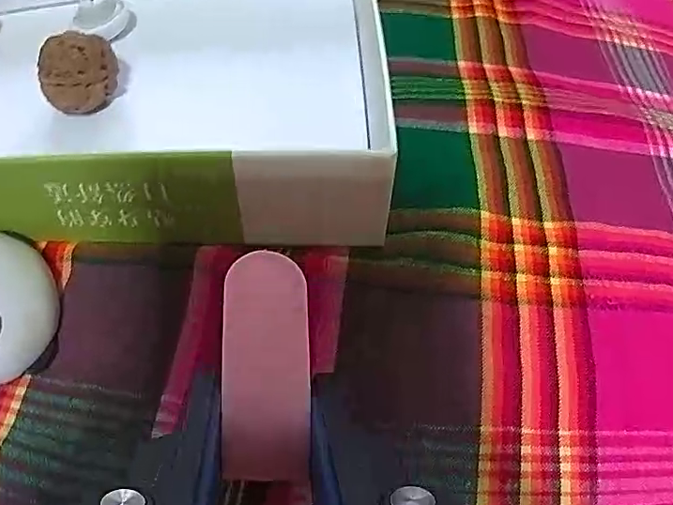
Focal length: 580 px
Pretend the robot grabs the pink eraser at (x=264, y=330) and brings it to the bright plaid cloth at (x=639, y=310). Does the gripper carry it left or right in the frame?
right
Is the pink eraser too wide to be grasped by fingers that can open only to 4 centimetres?
no
